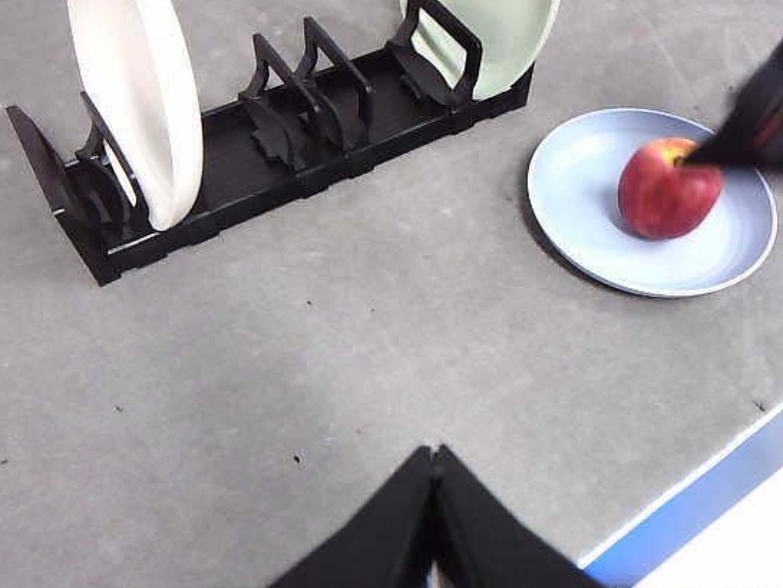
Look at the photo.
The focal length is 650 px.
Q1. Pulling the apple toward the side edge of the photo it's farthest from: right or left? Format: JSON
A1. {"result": "left"}

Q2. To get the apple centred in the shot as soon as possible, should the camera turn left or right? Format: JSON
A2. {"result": "right"}

